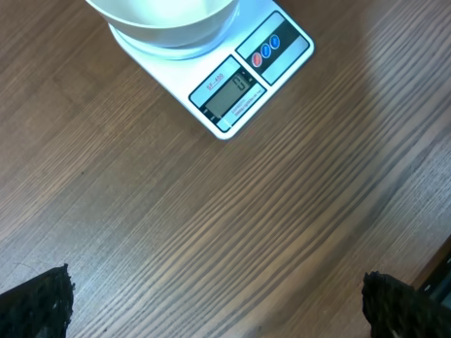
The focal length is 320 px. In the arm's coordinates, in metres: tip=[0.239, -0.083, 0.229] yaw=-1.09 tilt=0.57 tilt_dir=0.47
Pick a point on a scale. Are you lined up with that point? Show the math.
Scale: pixel (223, 73)
Where the gripper would land: (223, 233)
Offset right in the picture: about -0.002 m
Offset up in the picture: about 0.168 m
Picture right, in the arm's axes = (cos(yaw), sin(yaw)) = (cos(-1.09), sin(-1.09)) = (0.462, -0.887)
Picture up, in the arm's axes = (-sin(yaw), cos(yaw)) = (0.887, 0.462)
Move = offset right * picture right + offset up * picture up = -0.002 * (0.462, -0.887) + 0.168 * (0.887, 0.462) = (0.148, 0.079) m
Target = tip + move = (0.239, -0.083) + (0.148, 0.079) = (0.387, -0.004) m
Distance to move = sqrt(0.148^2 + 0.079^2) = 0.168 m
Lined up (within 0.02 m)? 0.168 >= 0.02, so no
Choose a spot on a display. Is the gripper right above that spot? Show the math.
Display: pixel (236, 86)
Where the gripper would land: (223, 233)
Offset right in the picture: about 0.013 m
Offset up in the picture: about 0.155 m
Picture right, in the arm's axes = (cos(yaw), sin(yaw)) = (cos(-1.09), sin(-1.09)) = (0.462, -0.887)
Picture up, in the arm's axes = (-sin(yaw), cos(yaw)) = (0.887, 0.462)
Move = offset right * picture right + offset up * picture up = 0.013 * (0.462, -0.887) + 0.155 * (0.887, 0.462) = (0.143, 0.060) m
Target = tip + move = (0.239, -0.083) + (0.143, 0.060) = (0.382, -0.023) m
Distance to move = sqrt(0.143^2 + 0.060^2) = 0.155 m
Lined up (within 0.02 m)? 0.155 >= 0.02, so no
